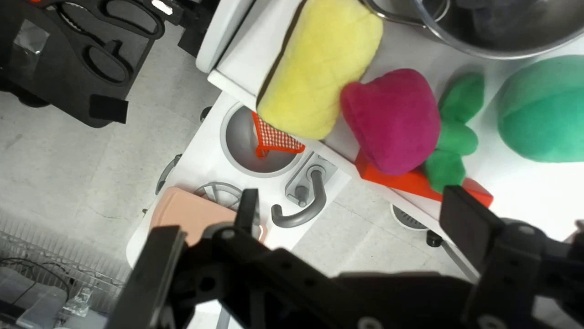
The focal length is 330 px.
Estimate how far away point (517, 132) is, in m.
0.199
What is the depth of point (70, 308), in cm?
113.7
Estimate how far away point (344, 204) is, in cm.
126.1
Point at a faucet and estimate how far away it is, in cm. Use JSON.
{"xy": [293, 220], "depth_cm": 53.0}
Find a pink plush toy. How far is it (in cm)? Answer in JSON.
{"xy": [390, 106], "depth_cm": 17.8}
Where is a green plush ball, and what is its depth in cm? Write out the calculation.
Position in the image: (540, 105)
Edge pixels: (540, 61), (540, 161)
Span in pixels = 161 - 61 = 100 px
Real span ~ 5.9 cm
Depth = focal length * real span / span in pixels = 330 * 5.9 / 100 = 19.5 cm
